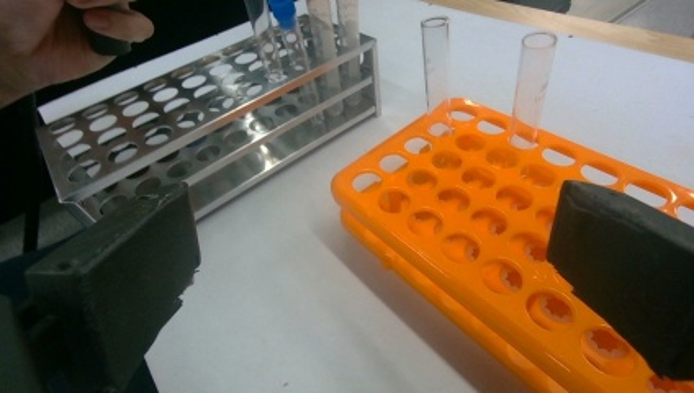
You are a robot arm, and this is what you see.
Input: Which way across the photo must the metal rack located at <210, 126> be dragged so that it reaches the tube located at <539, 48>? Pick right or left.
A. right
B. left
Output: A
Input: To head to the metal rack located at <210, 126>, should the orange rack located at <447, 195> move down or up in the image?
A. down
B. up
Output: B
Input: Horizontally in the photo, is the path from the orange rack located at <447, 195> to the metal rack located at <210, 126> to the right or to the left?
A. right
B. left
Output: B
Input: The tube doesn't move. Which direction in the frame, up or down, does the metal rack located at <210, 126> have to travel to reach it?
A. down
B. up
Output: B
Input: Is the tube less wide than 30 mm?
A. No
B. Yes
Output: B
